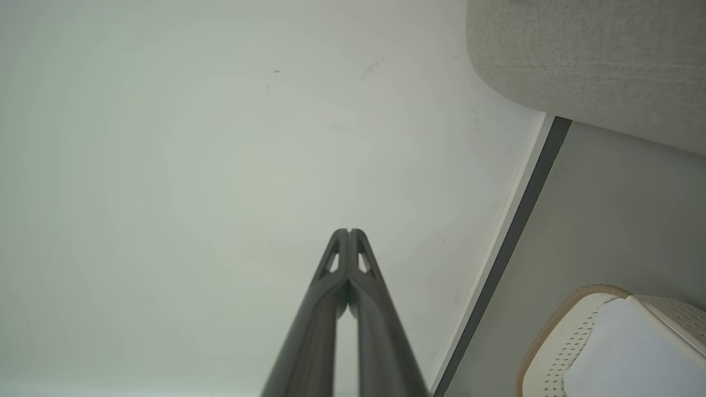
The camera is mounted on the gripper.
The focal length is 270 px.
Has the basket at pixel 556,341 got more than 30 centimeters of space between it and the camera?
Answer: Yep.
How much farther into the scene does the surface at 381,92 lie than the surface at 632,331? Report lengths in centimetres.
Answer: 16.4
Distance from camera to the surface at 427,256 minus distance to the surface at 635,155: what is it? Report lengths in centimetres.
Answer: 27.7
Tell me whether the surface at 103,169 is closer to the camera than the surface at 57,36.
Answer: Nope.
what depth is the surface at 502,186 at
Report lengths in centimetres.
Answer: 61.5
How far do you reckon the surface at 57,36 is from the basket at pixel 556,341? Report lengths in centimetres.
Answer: 97.3
